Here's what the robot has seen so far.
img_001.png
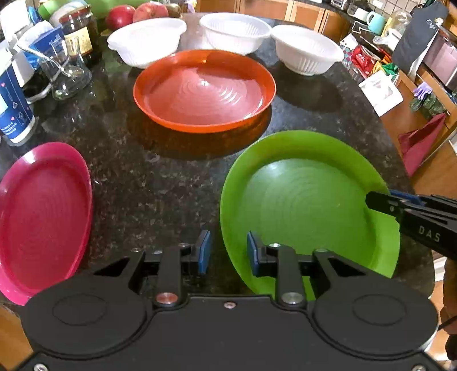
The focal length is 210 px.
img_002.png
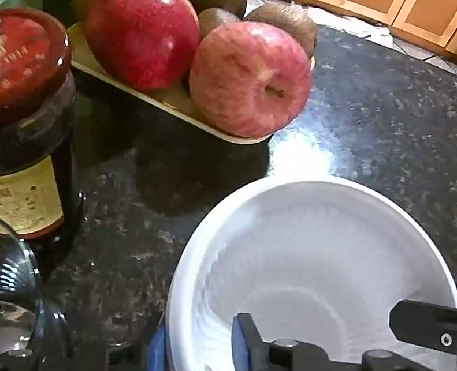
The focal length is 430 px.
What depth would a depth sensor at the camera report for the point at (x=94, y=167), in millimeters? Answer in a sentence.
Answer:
That's 278 millimetres.
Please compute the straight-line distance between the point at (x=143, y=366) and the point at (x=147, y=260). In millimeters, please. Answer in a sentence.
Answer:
It comes to 157 millimetres.
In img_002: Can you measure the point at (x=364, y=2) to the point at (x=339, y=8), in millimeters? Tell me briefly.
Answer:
About 159 millimetres.
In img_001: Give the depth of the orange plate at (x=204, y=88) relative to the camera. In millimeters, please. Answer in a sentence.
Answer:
It's about 269 millimetres away.
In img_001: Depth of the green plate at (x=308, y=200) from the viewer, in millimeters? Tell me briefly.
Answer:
About 191 millimetres.
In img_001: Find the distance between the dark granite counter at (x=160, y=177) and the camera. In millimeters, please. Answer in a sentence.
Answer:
The depth is 201 millimetres.
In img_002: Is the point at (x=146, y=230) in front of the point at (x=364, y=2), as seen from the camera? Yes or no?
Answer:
Yes
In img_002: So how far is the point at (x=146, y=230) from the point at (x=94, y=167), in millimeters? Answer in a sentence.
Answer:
They're about 59 millimetres apart.
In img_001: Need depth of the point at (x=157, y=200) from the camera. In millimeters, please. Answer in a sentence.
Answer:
It's about 189 millimetres away.
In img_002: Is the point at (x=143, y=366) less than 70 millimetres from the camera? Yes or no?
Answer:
No
